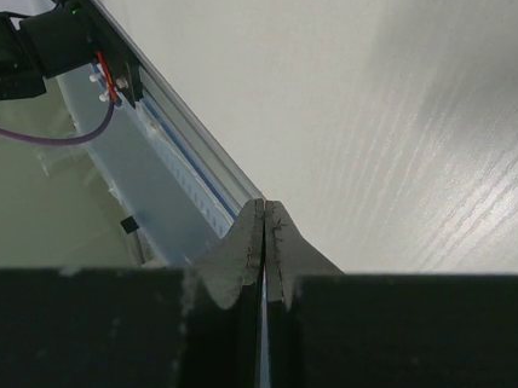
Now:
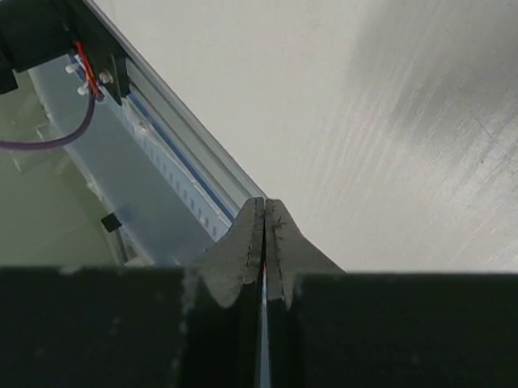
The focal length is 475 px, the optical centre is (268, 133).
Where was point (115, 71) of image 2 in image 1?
[130, 78]
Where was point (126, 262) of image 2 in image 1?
[143, 264]
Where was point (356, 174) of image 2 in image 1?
[318, 159]
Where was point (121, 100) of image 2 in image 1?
[135, 104]
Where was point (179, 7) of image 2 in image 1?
[180, 20]
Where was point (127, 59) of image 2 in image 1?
[140, 67]
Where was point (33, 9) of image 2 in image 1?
[61, 23]
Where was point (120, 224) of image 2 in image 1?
[138, 226]
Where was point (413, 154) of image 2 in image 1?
[355, 137]
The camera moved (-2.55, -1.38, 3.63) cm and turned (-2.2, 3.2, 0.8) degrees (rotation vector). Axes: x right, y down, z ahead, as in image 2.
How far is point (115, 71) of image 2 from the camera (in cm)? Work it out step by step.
Same point in image 1: (130, 78)
Lens distortion: small
Without the rotation = (130, 78) rotated by (2.2, -3.2, -0.8) degrees = (99, 60)
Disparity in x = 99 - 115 = -16 px
Pixels from centre = 99 - 268 = -169 px
Depth = (focal length × move right - pixels from centre × move ahead) / disparity = (475 × (-2.55) - (-169) × 3.63) / (-16) = (-1211.25 - (-613.47)) / (-16) = -597.78 / (-16) = 37.4 cm
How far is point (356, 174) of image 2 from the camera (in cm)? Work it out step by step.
Same point in image 1: (318, 159)
Lens distortion: small
Without the rotation = (318, 159) rotated by (2.2, -3.2, -0.8) degrees = (291, 140)
Disparity in x = 291 - 356 = -65 px
Pixels from centre = 291 - 268 = 23 px
Depth = (focal length × move right - pixels from centre × move ahead) / disparity = (475 × (-2.55) - 23 × 3.63) / (-65) = (-1211.25 - 83.49) / (-65) = -1294.74 / (-65) = 19.9 cm
